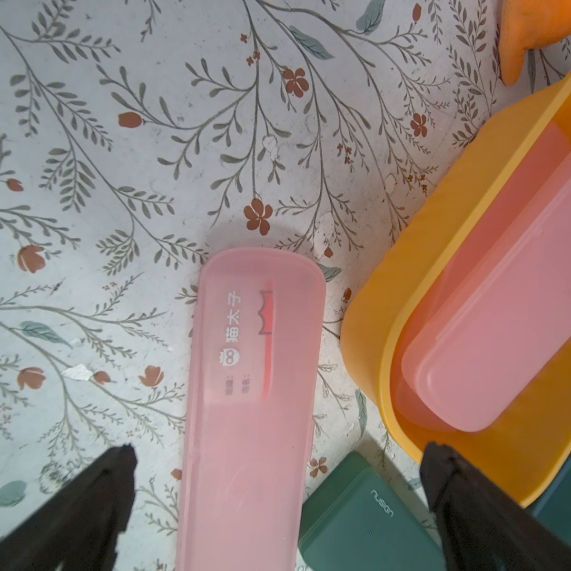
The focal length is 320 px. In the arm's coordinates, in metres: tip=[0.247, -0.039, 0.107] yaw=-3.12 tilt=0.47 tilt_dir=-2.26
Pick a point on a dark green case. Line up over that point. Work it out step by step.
Dark green case: pixel (362, 532)
Spot straight below the gripper: (239, 363)
Error right in the image ≈ 0.076 m
Error up in the image ≈ -0.112 m
Image right, in the arm's axes = (cos(yaw), sin(yaw)) = (cos(-3.12), sin(-3.12)) = (-1.000, -0.022)
Image up, in the arm's axes = (-sin(yaw), cos(yaw)) = (0.022, -1.000)
Move = error right * image right + error up * image up = 0.076 * (-1.000, -0.022) + (-0.112) * (0.022, -1.000) = (-0.078, 0.110) m
New position = tip + move = (0.247, -0.039) + (-0.078, 0.110) = (0.169, 0.071) m
Distance to move = sqrt((-0.078)^2 + 0.110^2) = 0.135 m
Lined up before the move (within 0.02 m)? 0.135 >= 0.02, so no
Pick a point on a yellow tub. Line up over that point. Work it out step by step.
Yellow tub: pixel (521, 450)
Spot straight below the gripper: (239, 363)
Error right in the image ≈ 0.176 m
Error up in the image ≈ -0.064 m
Image right, in the arm's axes = (cos(yaw), sin(yaw)) = (cos(-3.12), sin(-3.12)) = (-1.000, -0.022)
Image up, in the arm's axes = (-sin(yaw), cos(yaw)) = (0.022, -1.000)
Move = error right * image right + error up * image up = 0.176 * (-1.000, -0.022) + (-0.064) * (0.022, -1.000) = (-0.177, 0.060) m
New position = tip + move = (0.247, -0.039) + (-0.177, 0.060) = (0.070, 0.021) m
Distance to move = sqrt((-0.177)^2 + 0.060^2) = 0.187 m
Lined up before the move (within 0.02 m)? 0.187 >= 0.02, so no
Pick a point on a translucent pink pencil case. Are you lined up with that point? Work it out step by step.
Translucent pink pencil case: pixel (258, 328)
Spot straight below the gripper: (239, 363)
Error right in the image ≈ 0.010 m
Error up in the image ≈ 0.018 m
Image right, in the arm's axes = (cos(yaw), sin(yaw)) = (cos(-3.12), sin(-3.12)) = (-1.000, -0.022)
Image up, in the arm's axes = (-sin(yaw), cos(yaw)) = (0.022, -1.000)
Move = error right * image right + error up * image up = 0.010 * (-1.000, -0.022) + 0.018 * (0.022, -1.000) = (-0.010, -0.018) m
New position = tip + move = (0.247, -0.039) + (-0.010, -0.018) = (0.237, -0.057) m
Distance to move = sqrt((-0.010)^2 + (-0.018)^2) = 0.021 m
Lined up (within 0.02 m)? 0.021 >= 0.02, so no
